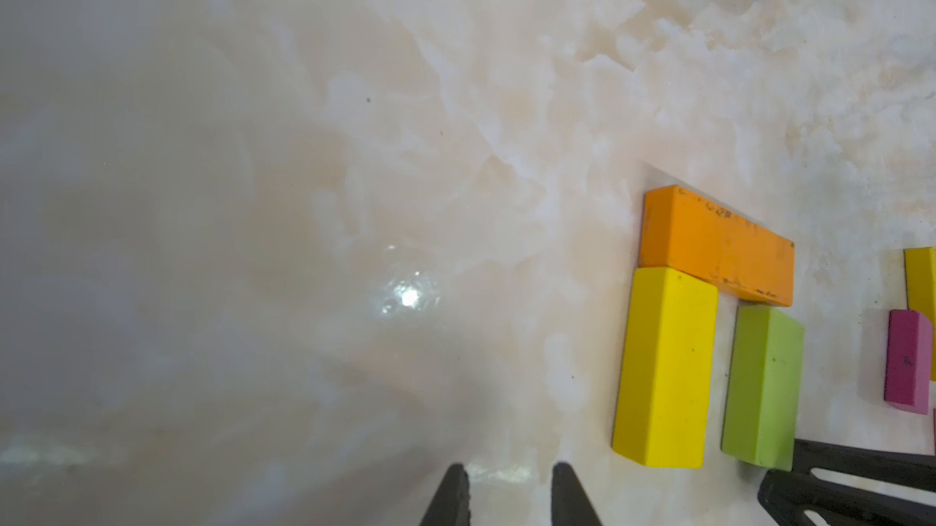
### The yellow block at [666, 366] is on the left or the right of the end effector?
right

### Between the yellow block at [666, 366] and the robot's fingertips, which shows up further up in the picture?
the yellow block at [666, 366]

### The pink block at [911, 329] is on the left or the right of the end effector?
right

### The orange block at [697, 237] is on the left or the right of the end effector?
right

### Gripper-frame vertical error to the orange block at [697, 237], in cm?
3.1 cm up

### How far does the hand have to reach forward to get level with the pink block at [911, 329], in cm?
15.6 cm

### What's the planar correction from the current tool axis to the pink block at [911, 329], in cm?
26.6 cm right, 6.9 cm down

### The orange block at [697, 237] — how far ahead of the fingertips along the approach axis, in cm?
7.0 cm

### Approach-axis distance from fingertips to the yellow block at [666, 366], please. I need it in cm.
4.0 cm

